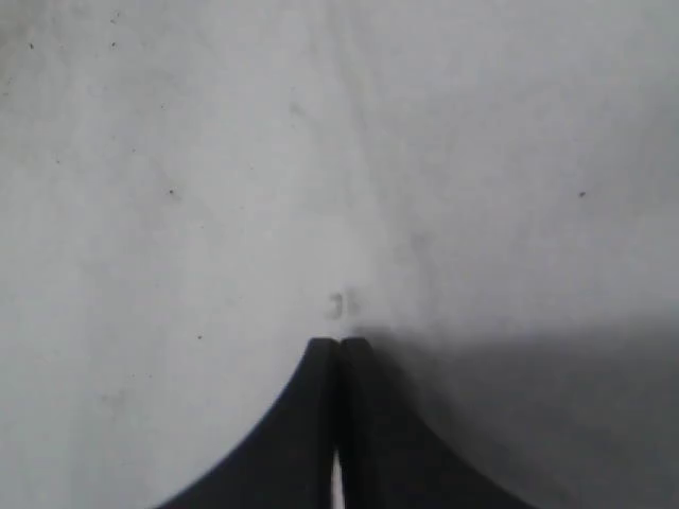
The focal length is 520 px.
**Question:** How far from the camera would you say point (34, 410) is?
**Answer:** about 0.206 metres

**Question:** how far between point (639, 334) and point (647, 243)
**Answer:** about 0.017 metres

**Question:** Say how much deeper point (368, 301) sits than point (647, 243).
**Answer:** about 0.030 metres

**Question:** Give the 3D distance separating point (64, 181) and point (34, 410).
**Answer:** about 0.091 metres

